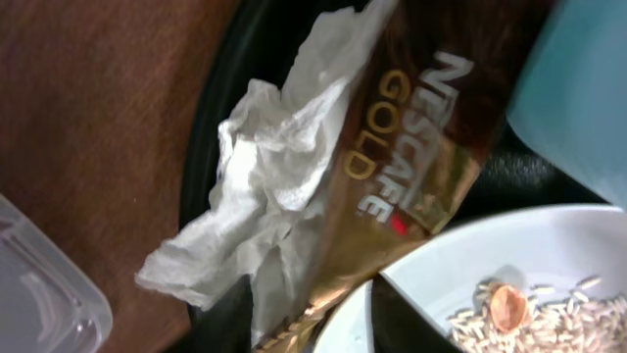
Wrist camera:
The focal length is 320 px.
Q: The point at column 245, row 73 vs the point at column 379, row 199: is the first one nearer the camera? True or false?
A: false
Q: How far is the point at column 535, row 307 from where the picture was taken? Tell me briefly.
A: The depth is 0.125 metres.
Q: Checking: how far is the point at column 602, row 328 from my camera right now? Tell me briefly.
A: 0.122 metres, roughly.
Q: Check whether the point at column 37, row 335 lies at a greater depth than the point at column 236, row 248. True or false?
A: true
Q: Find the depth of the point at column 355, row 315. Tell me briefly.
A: Approximately 0.135 metres.
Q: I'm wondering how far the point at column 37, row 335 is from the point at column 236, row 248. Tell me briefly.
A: I get 0.143 metres.
